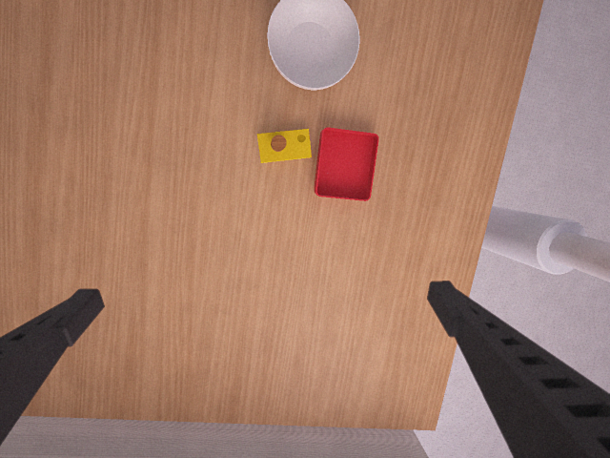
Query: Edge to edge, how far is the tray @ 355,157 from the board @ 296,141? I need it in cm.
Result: 1.0 cm
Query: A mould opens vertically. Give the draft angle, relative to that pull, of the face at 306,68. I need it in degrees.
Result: 90°
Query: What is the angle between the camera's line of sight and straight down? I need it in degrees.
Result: 13°
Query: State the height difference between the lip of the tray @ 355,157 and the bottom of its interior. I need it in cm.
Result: 1.6 cm
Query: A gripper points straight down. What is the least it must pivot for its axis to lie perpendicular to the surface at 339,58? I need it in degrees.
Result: 35°
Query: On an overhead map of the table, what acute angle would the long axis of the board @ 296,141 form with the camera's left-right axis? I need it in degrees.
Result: 6°
